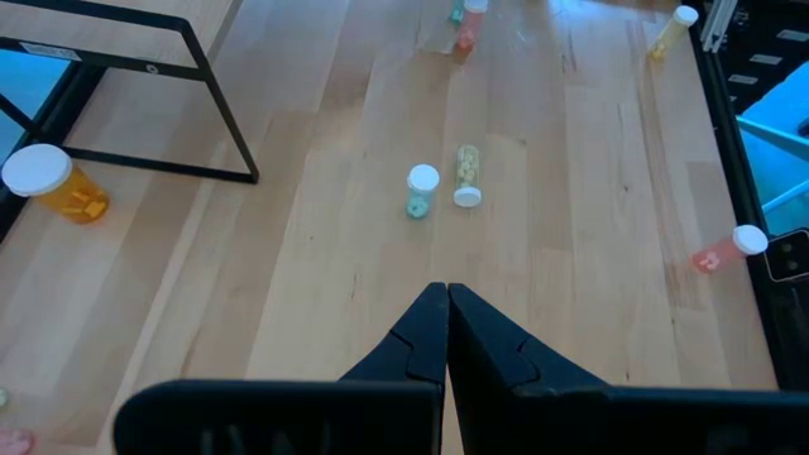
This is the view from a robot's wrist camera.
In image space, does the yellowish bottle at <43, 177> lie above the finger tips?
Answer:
yes
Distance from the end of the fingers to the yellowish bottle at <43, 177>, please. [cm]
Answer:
37
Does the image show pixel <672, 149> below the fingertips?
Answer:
no
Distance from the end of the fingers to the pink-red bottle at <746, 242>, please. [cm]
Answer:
39
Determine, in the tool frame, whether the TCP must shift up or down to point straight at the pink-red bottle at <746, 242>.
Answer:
down
